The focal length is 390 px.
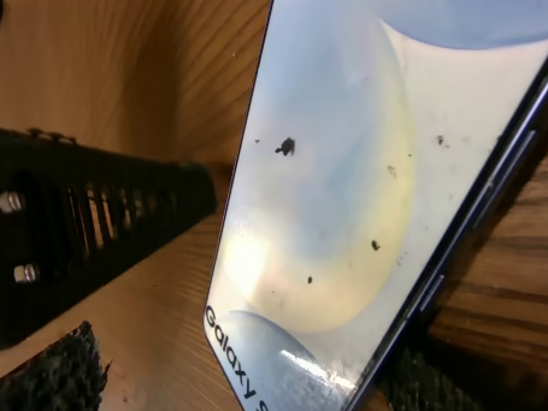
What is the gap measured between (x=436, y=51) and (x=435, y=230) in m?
0.036

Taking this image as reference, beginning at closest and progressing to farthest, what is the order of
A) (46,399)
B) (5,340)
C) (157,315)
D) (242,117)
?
1. (46,399)
2. (5,340)
3. (242,117)
4. (157,315)

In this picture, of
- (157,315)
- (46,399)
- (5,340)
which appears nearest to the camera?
(46,399)

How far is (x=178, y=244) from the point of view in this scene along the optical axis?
205 mm

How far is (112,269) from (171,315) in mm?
125

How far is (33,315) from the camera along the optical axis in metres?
0.100

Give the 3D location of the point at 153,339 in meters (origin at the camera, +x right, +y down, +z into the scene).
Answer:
(-0.084, 0.093, 0.268)

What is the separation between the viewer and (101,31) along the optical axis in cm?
25.0

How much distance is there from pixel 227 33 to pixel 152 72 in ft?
0.240

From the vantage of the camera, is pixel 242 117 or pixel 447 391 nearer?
pixel 447 391

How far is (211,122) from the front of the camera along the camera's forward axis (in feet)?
0.518

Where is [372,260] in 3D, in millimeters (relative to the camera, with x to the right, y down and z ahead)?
(23, 13, 95)

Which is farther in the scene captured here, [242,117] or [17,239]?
[242,117]

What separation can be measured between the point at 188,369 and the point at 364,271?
0.543ft

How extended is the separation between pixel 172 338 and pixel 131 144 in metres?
0.122

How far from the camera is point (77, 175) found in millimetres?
110

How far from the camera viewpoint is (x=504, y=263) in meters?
0.080

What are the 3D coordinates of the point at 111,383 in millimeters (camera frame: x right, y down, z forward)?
(-175, 192, 410)

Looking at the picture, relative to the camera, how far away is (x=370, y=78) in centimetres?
8.9

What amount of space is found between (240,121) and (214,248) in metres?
0.061

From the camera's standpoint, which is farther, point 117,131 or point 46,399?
point 117,131

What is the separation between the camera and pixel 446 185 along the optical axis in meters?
0.080

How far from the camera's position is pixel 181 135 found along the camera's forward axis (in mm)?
182
